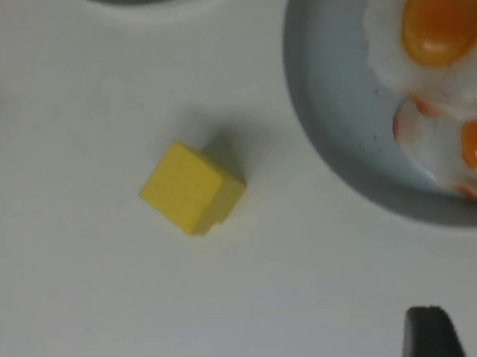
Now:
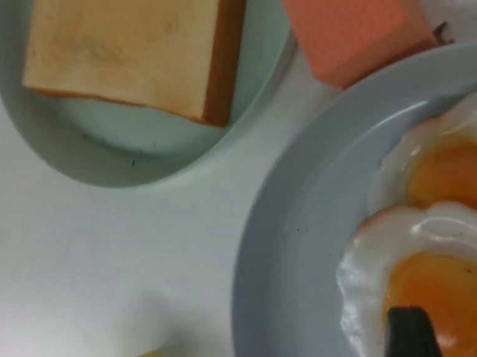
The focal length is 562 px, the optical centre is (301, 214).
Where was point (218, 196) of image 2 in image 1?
[244, 7]
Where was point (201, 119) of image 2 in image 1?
out of view
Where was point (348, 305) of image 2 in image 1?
[376, 40]
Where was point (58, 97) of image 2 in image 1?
out of view
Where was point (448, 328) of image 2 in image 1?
[458, 17]
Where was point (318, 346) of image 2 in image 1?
[348, 91]
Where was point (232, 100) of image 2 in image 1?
out of view
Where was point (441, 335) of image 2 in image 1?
[454, 22]
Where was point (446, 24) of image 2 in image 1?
out of view
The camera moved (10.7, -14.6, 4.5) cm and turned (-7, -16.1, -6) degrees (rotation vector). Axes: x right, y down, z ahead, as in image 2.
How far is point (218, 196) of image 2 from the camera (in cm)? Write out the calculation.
Same point in image 1: (244, 7)
Lens distortion: small
With the camera's turn undone = (244, 7) rotated by (7, 16.1, 6) degrees = (432, -76)
Shift in y = -76 − 196 = -272 px
Pixels from centre = -76 − 214 = -290 px
Depth = (focal length × move down − pixels from centre × move ahead) / shift = (562 × (-14.6) − (-290) × 4.5) / (-272) = (-8205.2 − (-1305)) / (-272) = -6900.2 / (-272) = 25.4 cm
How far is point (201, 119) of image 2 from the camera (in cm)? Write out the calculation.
Same point in image 1: out of view, so can't triangulate
Estimated depth ≈ 23.3 cm
